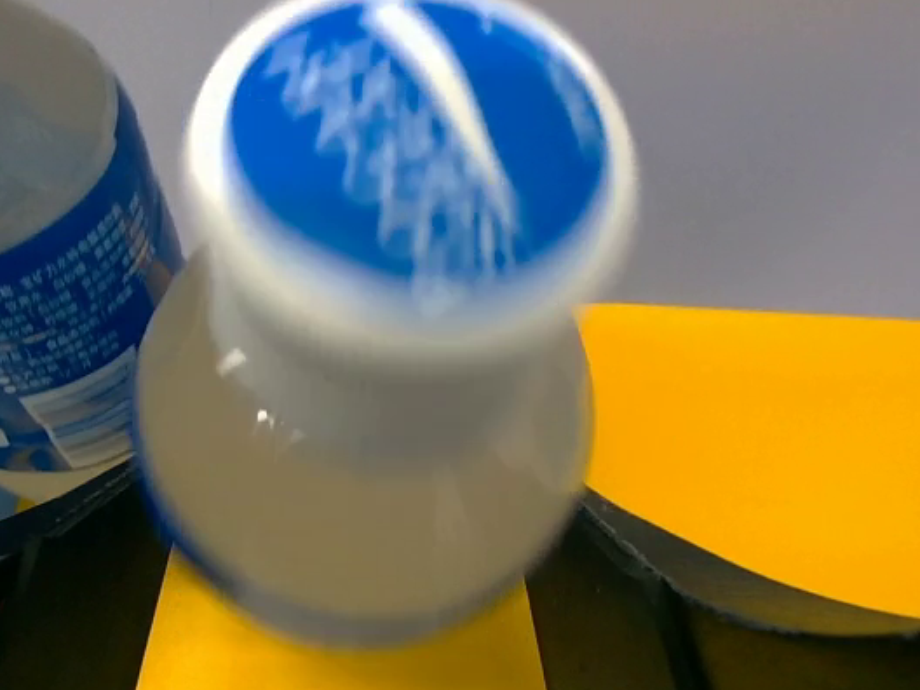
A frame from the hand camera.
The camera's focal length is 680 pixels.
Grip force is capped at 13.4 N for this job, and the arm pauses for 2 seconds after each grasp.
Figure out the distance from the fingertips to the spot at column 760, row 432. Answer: 20.4 centimeters
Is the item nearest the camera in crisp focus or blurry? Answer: It is blurry, especially at its top.
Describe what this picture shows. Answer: A pale bottle with a blue and white cap sits close to the camera between dark gripper fingers, with a blue-labelled container to its left, a yellow-orange surface and a plain grey background.
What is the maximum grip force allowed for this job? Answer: The maximum grip force is 13.4 N.
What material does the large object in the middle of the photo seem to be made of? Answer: It seems to be made of plastic.
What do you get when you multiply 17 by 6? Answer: It makes 102
